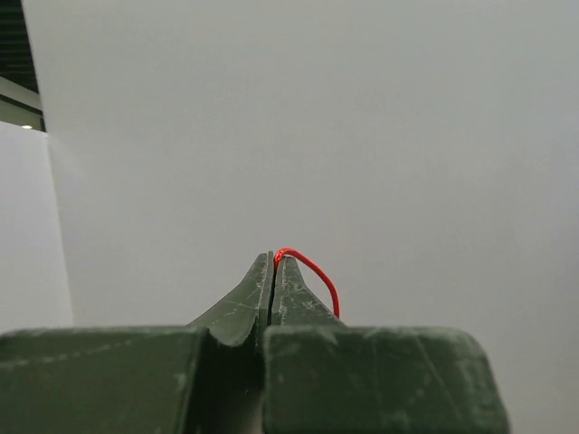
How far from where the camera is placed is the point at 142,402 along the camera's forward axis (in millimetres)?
30

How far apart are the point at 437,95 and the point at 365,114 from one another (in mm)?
105

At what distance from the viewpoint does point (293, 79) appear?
1.657 ft

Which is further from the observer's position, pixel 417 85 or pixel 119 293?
pixel 119 293

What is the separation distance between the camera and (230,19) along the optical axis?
19.25 inches

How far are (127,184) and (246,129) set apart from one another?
0.205 metres

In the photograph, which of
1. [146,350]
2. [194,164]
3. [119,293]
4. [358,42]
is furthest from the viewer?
[119,293]

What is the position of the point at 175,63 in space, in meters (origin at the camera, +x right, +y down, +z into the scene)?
(-0.168, -0.228, 0.505)

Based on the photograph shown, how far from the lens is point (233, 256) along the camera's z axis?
56.5 centimetres

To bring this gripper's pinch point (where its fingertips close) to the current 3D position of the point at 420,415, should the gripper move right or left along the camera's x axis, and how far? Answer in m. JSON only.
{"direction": "right", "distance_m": 0.017}

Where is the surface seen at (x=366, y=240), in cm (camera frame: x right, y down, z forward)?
(11.7, 2.9, 55.5)

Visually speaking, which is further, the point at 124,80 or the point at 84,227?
the point at 84,227

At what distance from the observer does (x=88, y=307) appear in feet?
1.928

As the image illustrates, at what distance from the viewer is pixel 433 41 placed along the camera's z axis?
0.489 m

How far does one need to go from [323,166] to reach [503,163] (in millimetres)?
269

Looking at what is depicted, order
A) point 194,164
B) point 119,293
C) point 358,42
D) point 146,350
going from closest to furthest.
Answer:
point 146,350 < point 358,42 < point 194,164 < point 119,293

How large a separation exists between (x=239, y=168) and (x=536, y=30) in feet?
1.501

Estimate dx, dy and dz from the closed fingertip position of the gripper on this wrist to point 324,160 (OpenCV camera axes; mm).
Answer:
(54, -108, 380)

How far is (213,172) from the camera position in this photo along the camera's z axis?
0.538 m

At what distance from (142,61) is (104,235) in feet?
0.898

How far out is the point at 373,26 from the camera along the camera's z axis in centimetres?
48.6

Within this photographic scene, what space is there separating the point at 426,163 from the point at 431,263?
0.159 meters

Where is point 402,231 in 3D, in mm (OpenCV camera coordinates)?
(171, 14, 550)

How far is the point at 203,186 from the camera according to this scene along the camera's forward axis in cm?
54.3

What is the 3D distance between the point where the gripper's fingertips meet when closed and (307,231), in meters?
0.406

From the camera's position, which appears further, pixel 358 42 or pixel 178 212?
pixel 178 212

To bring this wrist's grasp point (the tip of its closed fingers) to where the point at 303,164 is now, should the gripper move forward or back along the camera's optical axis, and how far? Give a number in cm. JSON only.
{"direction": "forward", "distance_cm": 38.2}
